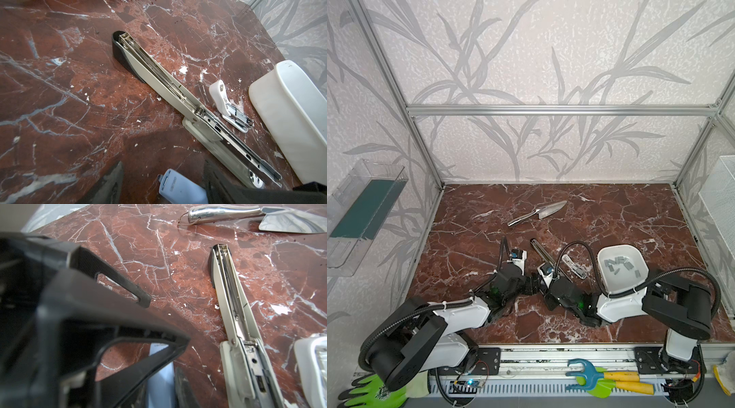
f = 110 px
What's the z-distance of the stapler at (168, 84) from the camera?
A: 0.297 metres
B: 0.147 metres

B

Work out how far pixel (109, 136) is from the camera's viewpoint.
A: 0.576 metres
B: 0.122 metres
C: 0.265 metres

B

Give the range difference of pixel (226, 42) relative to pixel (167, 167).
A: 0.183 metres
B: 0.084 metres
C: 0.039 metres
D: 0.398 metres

A

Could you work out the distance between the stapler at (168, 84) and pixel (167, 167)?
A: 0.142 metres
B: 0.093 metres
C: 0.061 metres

B

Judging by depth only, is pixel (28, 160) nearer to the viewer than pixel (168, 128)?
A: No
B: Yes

B

